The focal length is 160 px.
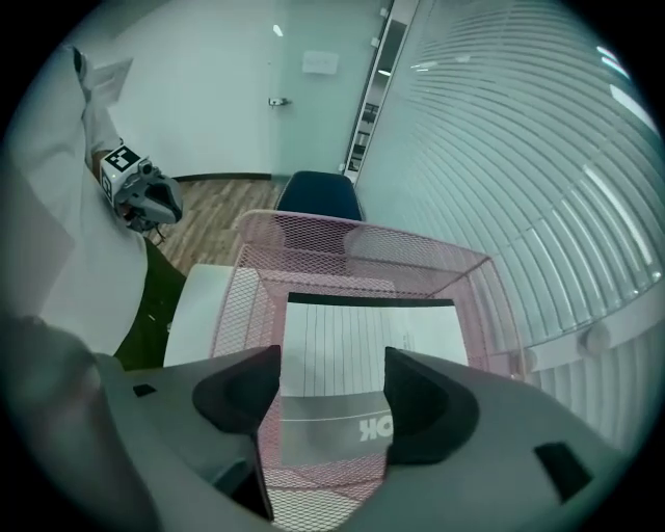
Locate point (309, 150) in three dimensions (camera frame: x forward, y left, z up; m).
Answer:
(1.543, 0.265, 1.315)

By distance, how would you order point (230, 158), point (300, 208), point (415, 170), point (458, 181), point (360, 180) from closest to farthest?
point (458, 181), point (415, 170), point (300, 208), point (360, 180), point (230, 158)

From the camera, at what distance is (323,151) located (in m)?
1.555

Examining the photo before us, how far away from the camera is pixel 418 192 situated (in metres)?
0.418

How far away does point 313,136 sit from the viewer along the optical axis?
1419mm

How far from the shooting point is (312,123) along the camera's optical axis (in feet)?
4.261

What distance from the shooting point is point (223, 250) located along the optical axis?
120.1 centimetres

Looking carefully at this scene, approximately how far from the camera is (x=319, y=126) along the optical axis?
132.7 centimetres

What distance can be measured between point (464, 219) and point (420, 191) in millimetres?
191

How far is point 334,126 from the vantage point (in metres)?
1.327

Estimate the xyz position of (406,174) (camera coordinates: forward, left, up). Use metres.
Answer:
(0.475, -0.261, 0.321)

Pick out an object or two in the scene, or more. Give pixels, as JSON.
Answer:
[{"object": "white lined notebook", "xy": [365, 352]}, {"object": "pink mesh desk organizer", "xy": [254, 292]}]

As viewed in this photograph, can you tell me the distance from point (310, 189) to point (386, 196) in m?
0.347

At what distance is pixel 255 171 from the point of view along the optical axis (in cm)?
174.0

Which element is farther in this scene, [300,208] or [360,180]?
[360,180]

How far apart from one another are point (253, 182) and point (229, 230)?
2.943 feet

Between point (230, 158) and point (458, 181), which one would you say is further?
point (230, 158)

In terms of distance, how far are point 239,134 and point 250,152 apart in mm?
256
